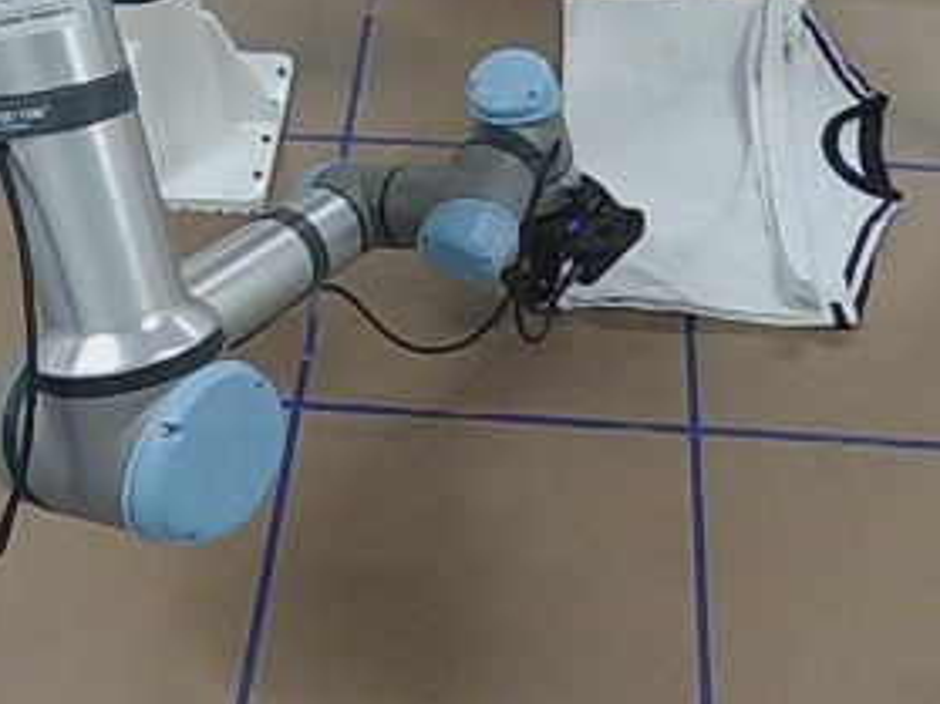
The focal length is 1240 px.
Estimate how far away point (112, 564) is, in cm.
115.2
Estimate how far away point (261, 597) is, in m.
1.132
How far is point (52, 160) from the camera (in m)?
0.670
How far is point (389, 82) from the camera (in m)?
1.552
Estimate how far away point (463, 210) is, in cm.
101.9
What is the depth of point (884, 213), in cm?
140.6
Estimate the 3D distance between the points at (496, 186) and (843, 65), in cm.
74.8
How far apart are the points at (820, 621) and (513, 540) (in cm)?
28.7
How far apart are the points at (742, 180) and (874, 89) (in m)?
0.259
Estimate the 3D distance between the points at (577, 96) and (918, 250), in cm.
43.9
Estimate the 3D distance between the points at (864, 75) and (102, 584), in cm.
110.6
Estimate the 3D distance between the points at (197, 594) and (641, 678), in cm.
40.7
